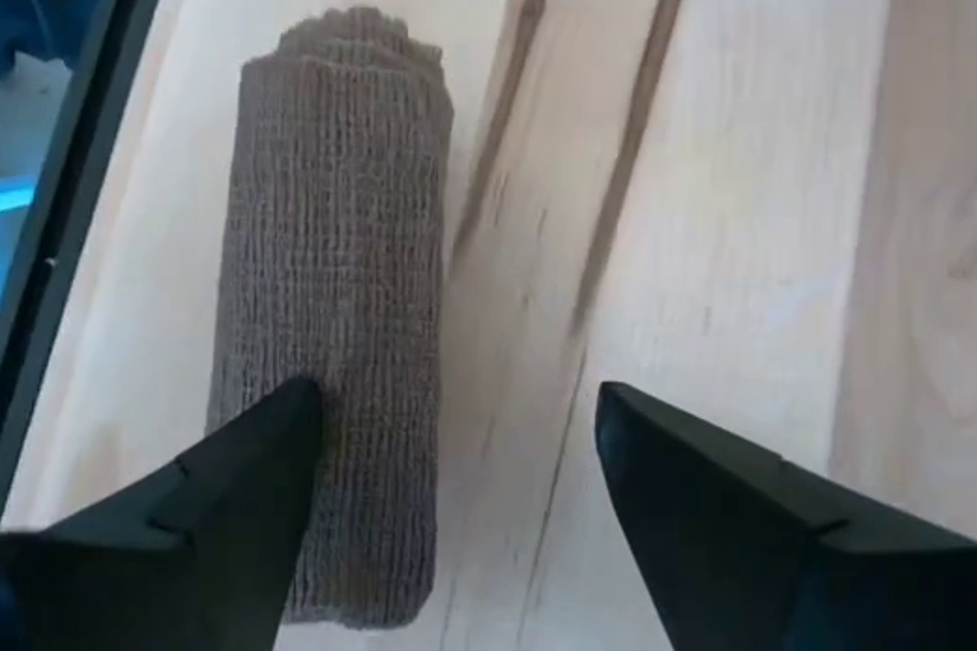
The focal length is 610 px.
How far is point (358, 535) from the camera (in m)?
0.100
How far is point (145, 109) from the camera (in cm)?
16.3
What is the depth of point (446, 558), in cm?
13.3
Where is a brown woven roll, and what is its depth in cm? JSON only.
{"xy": [330, 266], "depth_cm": 10.5}
